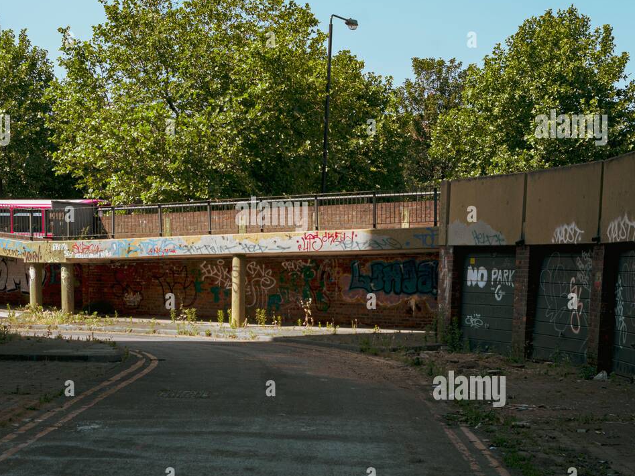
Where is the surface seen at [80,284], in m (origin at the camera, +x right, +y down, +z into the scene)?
(-10.95, 2.15, 36.44)

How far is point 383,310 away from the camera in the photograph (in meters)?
28.7

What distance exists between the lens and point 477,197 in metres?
21.0

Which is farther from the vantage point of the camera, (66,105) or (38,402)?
(66,105)

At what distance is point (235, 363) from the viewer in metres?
17.7

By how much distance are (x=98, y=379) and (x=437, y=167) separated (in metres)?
50.6

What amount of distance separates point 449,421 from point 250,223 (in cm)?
1971

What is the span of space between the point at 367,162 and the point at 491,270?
85.9 feet

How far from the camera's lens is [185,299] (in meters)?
33.6

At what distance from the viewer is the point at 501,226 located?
20.0 m

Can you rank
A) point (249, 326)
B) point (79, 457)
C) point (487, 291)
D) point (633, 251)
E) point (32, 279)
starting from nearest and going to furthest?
point (79, 457), point (633, 251), point (487, 291), point (249, 326), point (32, 279)

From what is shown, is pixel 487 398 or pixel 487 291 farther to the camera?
pixel 487 291

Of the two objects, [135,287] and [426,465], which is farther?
[135,287]

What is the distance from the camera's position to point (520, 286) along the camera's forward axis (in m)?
19.1

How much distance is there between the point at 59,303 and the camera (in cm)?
3739

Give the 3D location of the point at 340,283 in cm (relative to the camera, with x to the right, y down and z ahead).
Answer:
(83, 167, 2966)

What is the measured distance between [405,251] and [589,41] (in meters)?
26.9

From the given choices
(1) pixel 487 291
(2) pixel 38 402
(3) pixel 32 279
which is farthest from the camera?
(3) pixel 32 279

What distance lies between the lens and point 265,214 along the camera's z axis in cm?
2978

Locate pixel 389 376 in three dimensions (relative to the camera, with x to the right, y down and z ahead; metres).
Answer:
(1.45, 2.81, 16.33)

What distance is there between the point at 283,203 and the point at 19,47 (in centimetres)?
3312

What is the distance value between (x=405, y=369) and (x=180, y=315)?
1750cm

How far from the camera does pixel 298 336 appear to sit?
84.9 feet
